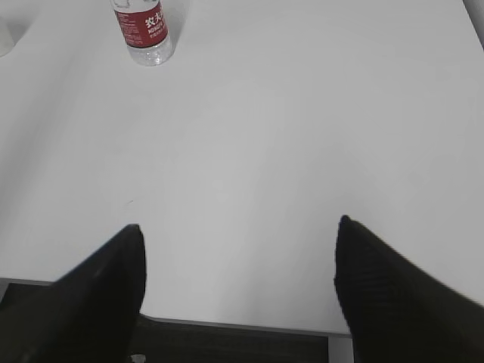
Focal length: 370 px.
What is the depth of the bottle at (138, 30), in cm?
50.8
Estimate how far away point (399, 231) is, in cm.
38.2
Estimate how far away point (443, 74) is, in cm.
51.2
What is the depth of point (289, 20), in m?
0.604
